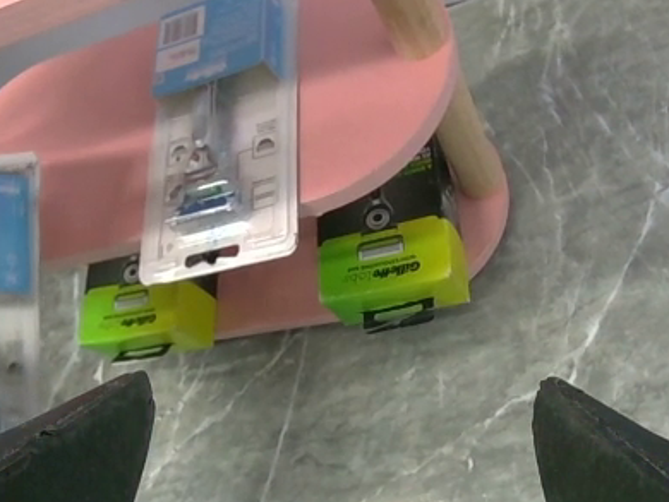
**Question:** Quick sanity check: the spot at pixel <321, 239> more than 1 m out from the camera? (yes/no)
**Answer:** no

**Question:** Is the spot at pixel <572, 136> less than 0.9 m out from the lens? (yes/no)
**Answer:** yes

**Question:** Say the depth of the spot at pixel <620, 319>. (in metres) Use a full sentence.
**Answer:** The spot at pixel <620, 319> has a depth from the camera of 0.472 m.

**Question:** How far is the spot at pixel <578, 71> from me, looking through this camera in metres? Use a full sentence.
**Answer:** From where the picture was taken, the spot at pixel <578, 71> is about 0.574 m away.

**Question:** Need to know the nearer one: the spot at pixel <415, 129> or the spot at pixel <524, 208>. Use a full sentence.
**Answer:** Measured from the camera, the closer of the spot at pixel <415, 129> and the spot at pixel <524, 208> is the spot at pixel <415, 129>.

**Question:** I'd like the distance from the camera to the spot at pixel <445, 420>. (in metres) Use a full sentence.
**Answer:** Looking through the camera, the spot at pixel <445, 420> is about 0.490 m away.

